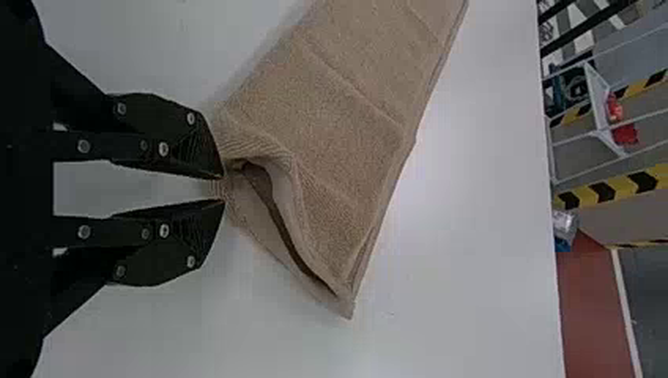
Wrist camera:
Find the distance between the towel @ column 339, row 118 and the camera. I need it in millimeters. Around 318 millimeters.
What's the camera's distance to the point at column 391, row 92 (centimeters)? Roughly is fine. Looks like 37 centimeters.
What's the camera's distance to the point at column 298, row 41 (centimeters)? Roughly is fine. The camera is 32 centimeters from the point at column 298, row 41.
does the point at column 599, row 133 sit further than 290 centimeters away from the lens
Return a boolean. False
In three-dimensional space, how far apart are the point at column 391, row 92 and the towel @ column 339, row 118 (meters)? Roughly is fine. It's about 0.09 meters.
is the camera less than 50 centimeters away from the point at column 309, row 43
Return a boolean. True
